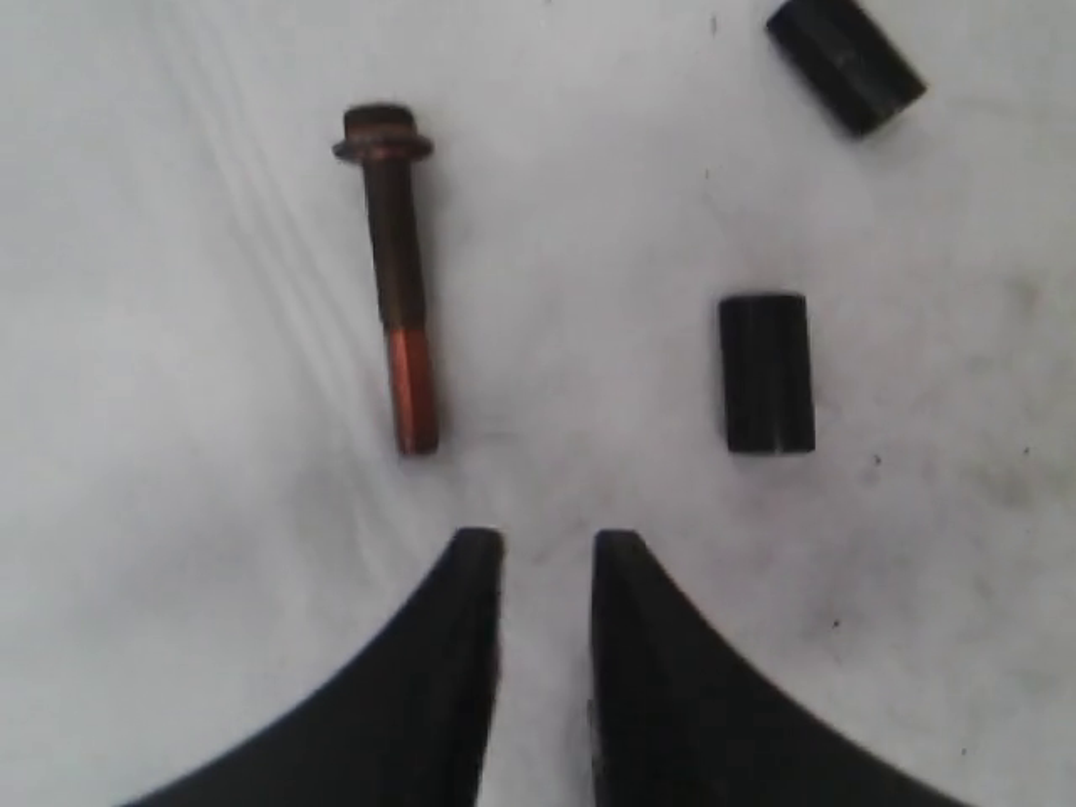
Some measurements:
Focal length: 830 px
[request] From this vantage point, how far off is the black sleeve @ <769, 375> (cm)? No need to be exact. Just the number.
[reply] 17
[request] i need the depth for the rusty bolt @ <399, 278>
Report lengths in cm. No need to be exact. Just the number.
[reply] 17
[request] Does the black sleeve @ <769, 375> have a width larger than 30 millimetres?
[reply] no
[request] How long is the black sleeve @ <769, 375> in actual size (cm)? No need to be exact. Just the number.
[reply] 3
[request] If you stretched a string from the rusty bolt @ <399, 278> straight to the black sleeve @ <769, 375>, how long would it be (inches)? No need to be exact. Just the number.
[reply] 3
